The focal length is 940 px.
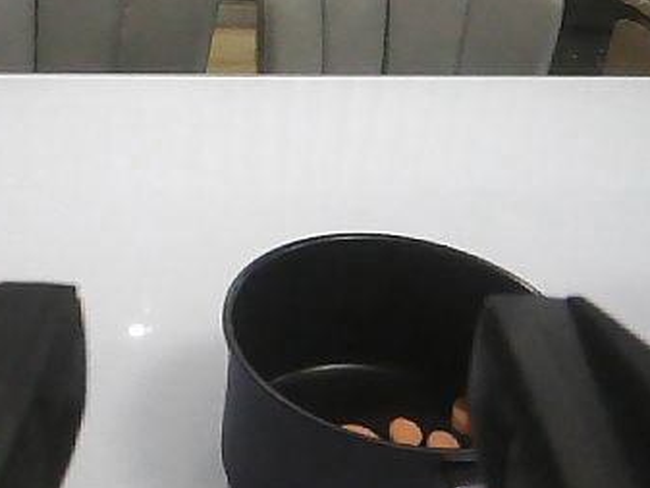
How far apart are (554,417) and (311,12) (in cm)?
127.3

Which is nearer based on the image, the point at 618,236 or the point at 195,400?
the point at 195,400

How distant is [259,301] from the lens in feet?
1.616

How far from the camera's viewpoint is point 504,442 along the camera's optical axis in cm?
10.5

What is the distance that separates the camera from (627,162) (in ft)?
2.881

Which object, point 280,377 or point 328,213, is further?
point 328,213

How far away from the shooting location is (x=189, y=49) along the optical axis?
1273 millimetres

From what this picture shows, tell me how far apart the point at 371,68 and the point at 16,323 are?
136.8 centimetres

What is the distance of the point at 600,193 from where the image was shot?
814mm

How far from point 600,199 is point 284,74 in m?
0.617

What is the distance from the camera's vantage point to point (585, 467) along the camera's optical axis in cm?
9.1

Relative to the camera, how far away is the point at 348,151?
0.823m

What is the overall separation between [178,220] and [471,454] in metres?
0.352

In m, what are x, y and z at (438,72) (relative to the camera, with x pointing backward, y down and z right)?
(-1.444, -0.264, 0.176)

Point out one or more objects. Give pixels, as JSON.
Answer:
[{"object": "ham", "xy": [411, 433]}, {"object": "pot", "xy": [346, 421]}]

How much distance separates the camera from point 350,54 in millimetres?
1410

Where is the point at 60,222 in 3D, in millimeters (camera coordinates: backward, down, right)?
(-663, -15, -186)

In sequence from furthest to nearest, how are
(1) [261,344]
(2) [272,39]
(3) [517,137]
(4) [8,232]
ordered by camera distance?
(2) [272,39]
(3) [517,137]
(4) [8,232]
(1) [261,344]
